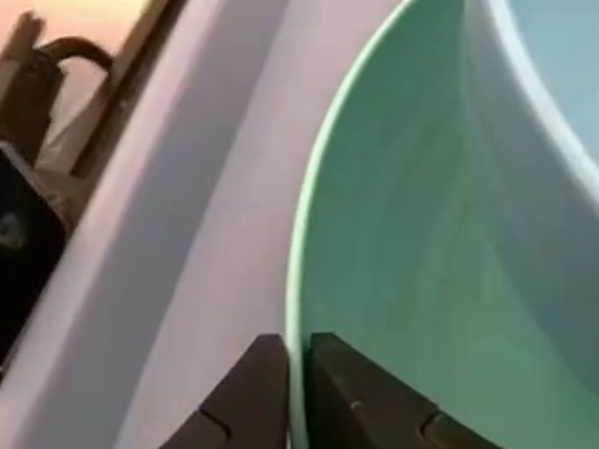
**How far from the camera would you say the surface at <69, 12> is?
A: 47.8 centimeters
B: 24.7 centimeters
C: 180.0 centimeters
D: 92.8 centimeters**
A

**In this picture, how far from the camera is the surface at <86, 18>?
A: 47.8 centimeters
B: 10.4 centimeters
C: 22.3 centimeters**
A

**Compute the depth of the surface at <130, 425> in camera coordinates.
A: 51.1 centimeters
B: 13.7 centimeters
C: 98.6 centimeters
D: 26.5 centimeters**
B

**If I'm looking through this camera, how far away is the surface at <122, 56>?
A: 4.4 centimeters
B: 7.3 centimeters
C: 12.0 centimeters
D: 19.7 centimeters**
D

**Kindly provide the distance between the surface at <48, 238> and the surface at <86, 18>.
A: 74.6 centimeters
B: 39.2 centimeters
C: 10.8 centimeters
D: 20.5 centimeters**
B

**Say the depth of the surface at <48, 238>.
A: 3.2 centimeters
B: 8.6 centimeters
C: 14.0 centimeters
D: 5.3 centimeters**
C

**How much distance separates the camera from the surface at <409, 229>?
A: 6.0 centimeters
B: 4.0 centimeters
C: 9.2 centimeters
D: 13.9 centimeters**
D

